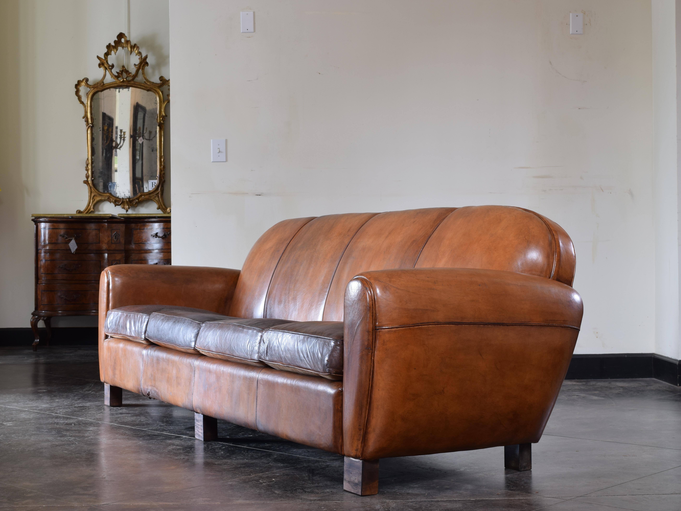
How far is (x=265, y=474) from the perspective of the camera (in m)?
2.00

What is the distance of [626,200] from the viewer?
3.90 metres

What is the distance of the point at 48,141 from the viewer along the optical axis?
19.1 feet

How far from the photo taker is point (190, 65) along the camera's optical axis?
3.85 meters

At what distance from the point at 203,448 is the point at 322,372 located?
2.43 feet

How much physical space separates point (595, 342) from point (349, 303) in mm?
2605

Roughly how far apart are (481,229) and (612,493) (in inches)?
32.5

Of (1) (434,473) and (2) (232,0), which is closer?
(1) (434,473)

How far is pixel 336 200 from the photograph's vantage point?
12.6 feet

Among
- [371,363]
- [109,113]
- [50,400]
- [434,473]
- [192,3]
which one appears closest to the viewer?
[371,363]

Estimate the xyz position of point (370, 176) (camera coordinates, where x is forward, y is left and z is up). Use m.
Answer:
(3.86, -0.17, 0.44)

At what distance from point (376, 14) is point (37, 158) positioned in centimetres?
338

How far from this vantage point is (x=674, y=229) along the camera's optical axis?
3.68m

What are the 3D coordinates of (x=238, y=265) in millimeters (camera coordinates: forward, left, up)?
(3826, 561, -57)

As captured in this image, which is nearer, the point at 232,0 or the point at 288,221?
the point at 288,221

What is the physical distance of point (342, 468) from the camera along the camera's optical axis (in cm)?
208

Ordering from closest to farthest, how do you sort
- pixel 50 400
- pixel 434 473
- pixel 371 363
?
pixel 371 363 → pixel 434 473 → pixel 50 400

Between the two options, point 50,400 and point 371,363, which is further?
point 50,400

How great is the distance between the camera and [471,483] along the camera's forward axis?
1909mm

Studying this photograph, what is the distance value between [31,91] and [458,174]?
153 inches

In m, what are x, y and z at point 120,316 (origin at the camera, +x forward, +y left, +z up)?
(2.86, 0.91, -0.25)

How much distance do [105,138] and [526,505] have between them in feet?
16.5

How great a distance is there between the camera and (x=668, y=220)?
3730 millimetres
